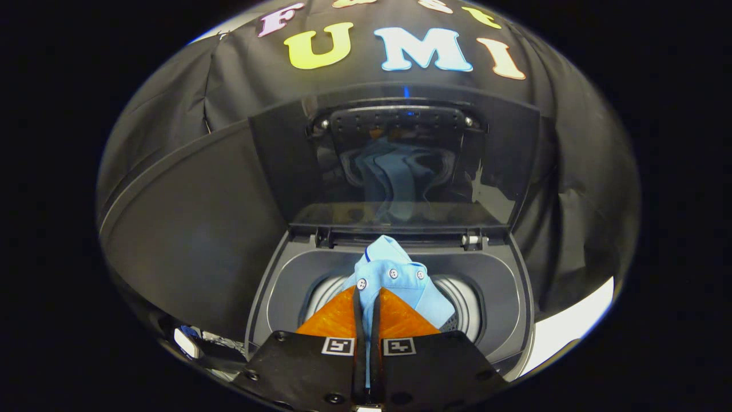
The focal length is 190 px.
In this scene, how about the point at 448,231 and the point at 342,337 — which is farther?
the point at 448,231

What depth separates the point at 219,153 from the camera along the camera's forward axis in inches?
6.57

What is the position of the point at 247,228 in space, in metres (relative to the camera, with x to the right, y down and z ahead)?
(-0.178, 0.024, 0.226)

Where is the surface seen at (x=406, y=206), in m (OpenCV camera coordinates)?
(0.047, -0.012, 0.246)

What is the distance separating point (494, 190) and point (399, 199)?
130mm

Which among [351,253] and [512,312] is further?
[351,253]

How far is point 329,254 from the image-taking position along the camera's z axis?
270mm

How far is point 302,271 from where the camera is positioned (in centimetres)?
27.3

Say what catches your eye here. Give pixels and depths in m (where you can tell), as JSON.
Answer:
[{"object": "drum", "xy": [466, 302], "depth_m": 0.216}, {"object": "washer", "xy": [274, 297], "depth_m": 0.220}, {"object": "shirt", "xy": [394, 274]}, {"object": "lid", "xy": [401, 160], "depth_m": 0.204}]

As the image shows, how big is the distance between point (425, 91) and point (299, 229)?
0.289m

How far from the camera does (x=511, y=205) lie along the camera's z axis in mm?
213

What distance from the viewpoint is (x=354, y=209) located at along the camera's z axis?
10.38 inches

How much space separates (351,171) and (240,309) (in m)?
0.270

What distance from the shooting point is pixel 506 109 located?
0.133 metres

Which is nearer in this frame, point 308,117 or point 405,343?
point 405,343

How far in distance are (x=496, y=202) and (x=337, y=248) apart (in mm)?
247

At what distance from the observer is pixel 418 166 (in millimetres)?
206

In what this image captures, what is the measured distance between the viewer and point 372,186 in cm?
23.4
